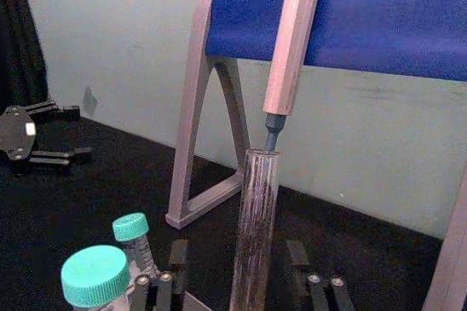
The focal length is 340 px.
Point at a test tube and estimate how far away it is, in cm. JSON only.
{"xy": [259, 197], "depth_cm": 16.1}
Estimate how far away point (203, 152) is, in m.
0.601
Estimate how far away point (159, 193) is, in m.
0.487
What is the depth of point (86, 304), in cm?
16.4
